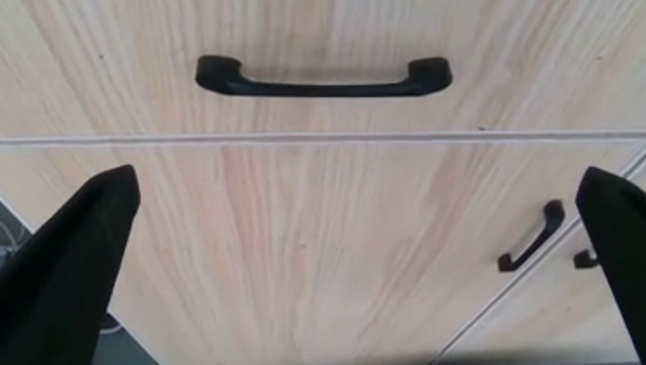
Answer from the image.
### How far away from the viewer does the point at <257, 117> sit?
(a) 331 mm (b) 208 mm (c) 131 mm
(a) 331 mm

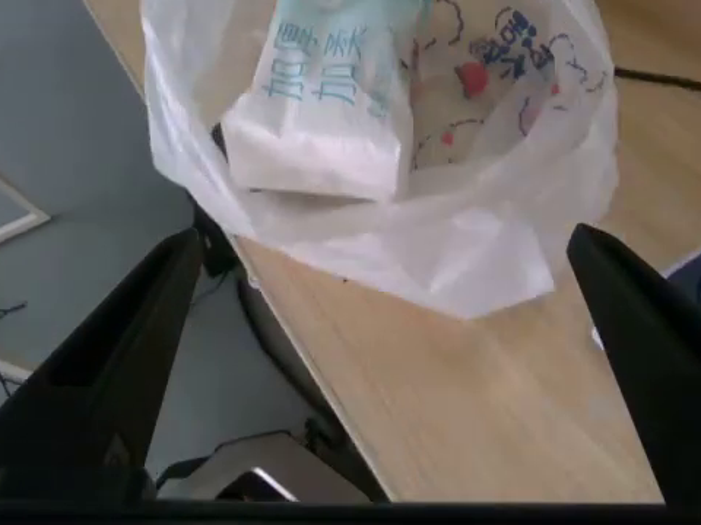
### How far away from the viewer does the point at <688, 276> sit?
(a) 403 mm (b) 247 mm
(b) 247 mm

